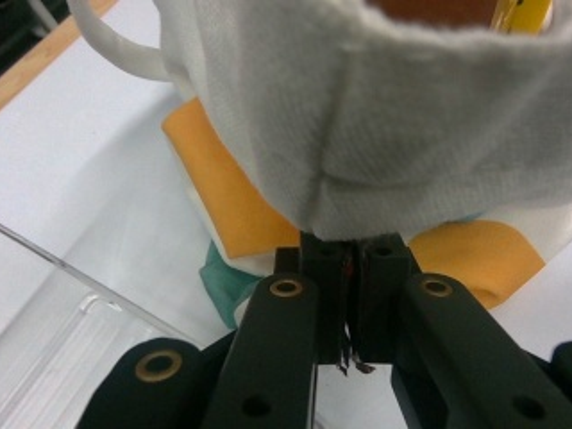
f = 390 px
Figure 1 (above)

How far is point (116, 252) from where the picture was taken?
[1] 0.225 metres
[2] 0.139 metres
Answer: [1] 0.225 metres
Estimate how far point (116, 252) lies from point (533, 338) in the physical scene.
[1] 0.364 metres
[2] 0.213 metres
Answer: [2] 0.213 metres
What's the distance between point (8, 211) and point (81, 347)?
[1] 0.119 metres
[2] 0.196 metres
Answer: [1] 0.119 metres
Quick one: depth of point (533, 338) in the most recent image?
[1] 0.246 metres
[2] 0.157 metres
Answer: [2] 0.157 metres
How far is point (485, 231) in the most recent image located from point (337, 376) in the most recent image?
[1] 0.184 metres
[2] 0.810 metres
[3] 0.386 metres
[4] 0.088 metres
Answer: [4] 0.088 metres
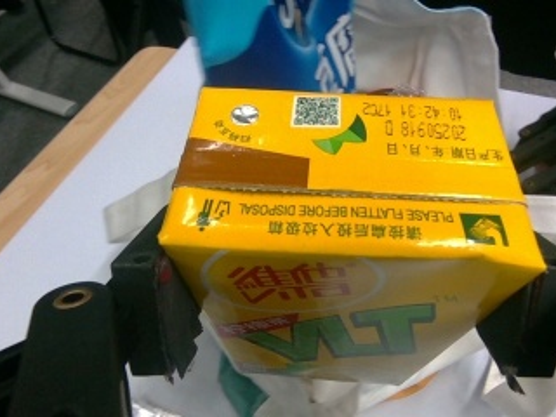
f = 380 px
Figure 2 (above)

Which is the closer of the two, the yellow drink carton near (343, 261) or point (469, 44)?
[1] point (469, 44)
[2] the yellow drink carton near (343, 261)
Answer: [2] the yellow drink carton near (343, 261)
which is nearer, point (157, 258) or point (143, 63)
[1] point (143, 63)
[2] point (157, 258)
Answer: [2] point (157, 258)
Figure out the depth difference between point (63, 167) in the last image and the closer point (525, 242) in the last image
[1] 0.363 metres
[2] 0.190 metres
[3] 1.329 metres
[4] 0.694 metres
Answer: [1] 0.363 metres
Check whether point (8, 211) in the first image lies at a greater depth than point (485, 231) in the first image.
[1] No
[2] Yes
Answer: [2] Yes
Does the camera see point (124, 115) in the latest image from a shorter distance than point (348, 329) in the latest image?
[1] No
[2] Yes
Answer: [1] No
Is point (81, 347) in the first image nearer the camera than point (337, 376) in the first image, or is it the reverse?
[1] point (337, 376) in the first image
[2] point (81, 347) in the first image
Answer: [1] point (337, 376) in the first image
